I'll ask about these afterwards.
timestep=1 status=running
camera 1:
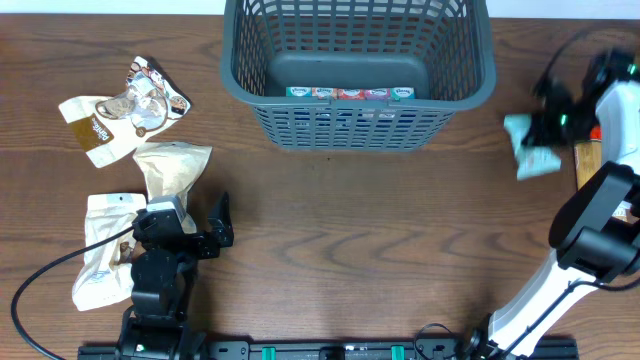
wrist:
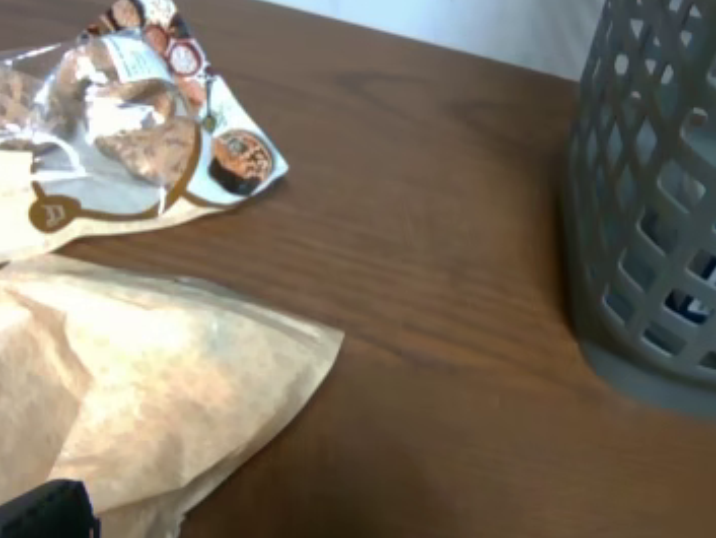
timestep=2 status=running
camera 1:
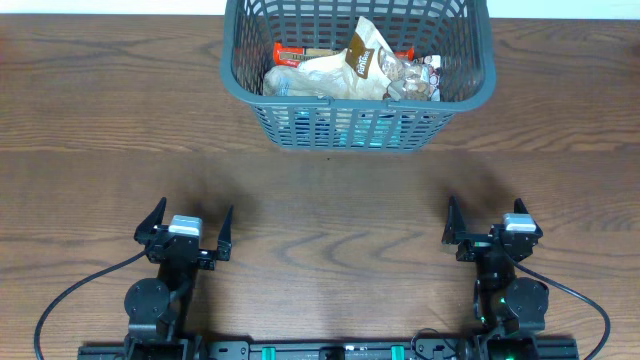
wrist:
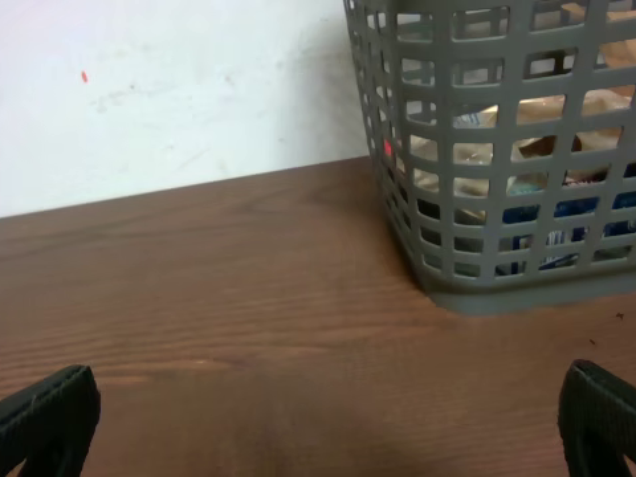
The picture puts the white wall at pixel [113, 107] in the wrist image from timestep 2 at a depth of 0.55 m.
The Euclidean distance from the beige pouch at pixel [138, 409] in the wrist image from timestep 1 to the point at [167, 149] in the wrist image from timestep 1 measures 0.17 m.
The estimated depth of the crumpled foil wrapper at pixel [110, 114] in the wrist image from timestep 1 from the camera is 0.35 m.
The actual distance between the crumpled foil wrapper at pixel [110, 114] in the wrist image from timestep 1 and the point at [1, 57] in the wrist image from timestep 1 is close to 0.06 m.
